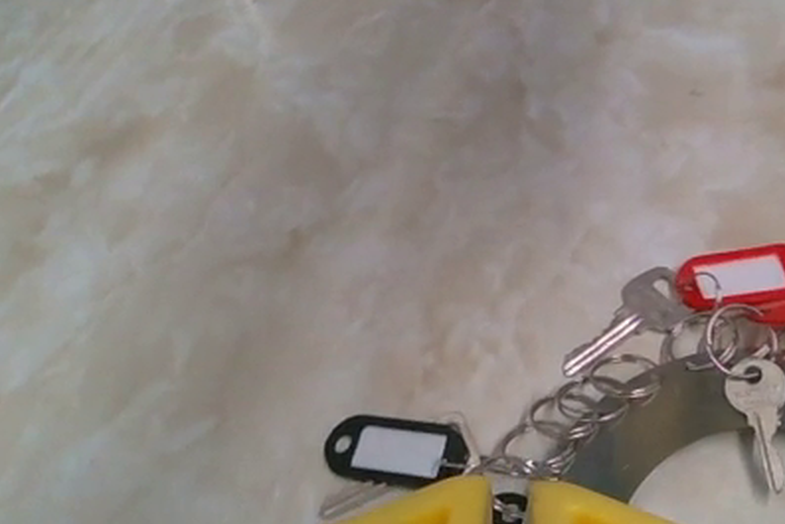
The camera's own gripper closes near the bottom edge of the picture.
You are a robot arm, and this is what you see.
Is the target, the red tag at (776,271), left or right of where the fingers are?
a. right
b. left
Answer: a.
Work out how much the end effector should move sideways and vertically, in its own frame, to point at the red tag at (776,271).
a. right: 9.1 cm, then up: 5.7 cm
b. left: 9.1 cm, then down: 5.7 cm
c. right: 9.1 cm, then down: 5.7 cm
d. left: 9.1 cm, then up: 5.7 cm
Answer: c.
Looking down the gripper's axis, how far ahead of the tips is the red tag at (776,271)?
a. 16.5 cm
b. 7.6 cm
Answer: a.
